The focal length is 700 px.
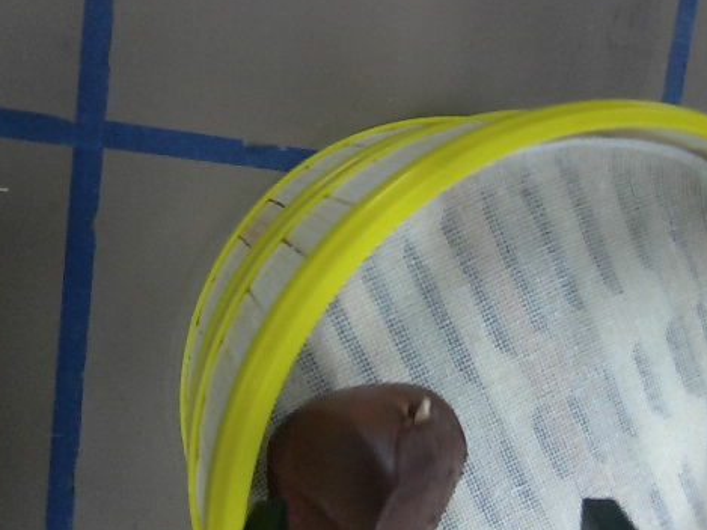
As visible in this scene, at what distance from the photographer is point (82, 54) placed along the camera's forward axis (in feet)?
0.826

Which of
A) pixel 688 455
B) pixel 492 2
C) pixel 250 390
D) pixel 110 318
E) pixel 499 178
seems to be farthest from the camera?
pixel 492 2

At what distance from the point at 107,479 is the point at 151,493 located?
0.018 m

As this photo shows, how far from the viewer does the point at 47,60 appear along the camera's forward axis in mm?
249

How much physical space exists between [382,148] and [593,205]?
6.8cm

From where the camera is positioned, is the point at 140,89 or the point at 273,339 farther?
the point at 140,89

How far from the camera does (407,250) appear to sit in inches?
7.97

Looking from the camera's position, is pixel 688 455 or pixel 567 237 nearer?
pixel 567 237

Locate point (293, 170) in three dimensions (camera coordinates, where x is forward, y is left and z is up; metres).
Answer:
(0.273, 0.023, 0.037)

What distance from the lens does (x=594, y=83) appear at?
305mm

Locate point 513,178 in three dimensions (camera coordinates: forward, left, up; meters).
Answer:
(0.206, -0.047, 0.026)

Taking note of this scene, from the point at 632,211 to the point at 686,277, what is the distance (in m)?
0.033

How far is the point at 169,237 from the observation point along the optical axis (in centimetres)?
26.8

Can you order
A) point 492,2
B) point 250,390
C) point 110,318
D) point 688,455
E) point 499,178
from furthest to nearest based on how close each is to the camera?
point 492,2, point 110,318, point 688,455, point 499,178, point 250,390

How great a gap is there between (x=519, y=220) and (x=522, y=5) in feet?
0.419

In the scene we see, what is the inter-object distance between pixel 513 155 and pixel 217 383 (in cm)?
10.6

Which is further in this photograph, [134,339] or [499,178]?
[134,339]

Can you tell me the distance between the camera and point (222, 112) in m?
0.267

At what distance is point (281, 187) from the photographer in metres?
0.270

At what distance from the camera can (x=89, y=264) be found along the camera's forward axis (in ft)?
0.860

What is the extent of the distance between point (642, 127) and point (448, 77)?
0.115 meters

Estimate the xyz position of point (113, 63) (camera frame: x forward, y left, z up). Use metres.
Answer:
(0.255, 0.086, 0.072)

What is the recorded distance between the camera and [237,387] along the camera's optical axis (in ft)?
0.559
